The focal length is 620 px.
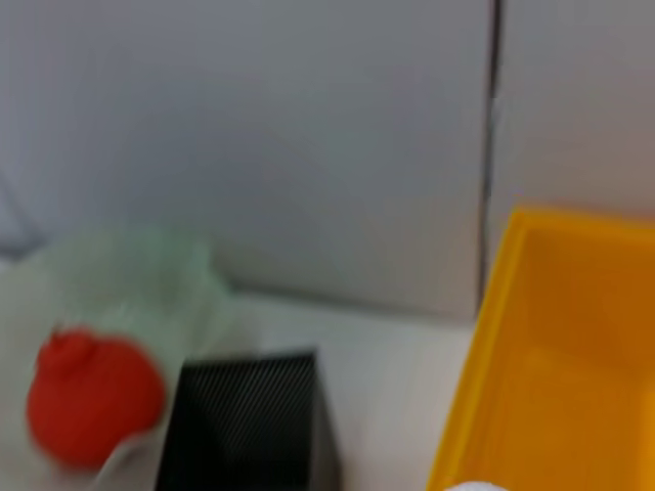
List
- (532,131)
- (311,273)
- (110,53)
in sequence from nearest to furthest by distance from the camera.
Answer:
1. (532,131)
2. (110,53)
3. (311,273)

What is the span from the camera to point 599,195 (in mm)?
345

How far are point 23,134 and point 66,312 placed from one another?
14.2 centimetres

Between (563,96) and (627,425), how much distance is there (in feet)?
0.654

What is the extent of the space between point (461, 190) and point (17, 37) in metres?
0.296

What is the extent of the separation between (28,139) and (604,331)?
42.3cm

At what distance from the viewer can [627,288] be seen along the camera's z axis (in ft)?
1.157

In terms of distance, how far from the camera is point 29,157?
48.2 centimetres

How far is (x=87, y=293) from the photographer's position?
505 mm

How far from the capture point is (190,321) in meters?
0.470

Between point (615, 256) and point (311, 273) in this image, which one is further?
point (311, 273)

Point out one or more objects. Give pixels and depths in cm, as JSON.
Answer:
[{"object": "yellow bin", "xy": [553, 348], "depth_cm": 40.4}, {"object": "pen holder", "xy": [245, 419], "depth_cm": 35.4}, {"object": "fruit", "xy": [91, 399], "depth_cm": 38.7}]

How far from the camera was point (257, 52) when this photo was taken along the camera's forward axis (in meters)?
0.350

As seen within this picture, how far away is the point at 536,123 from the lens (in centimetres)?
32.8

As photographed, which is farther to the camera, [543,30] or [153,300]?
[153,300]

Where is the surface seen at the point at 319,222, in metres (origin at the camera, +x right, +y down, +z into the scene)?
(-0.010, -0.017, 0.433)

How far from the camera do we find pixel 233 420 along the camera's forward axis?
35.4cm

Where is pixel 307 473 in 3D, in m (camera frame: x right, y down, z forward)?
(-0.016, 0.137, 0.378)
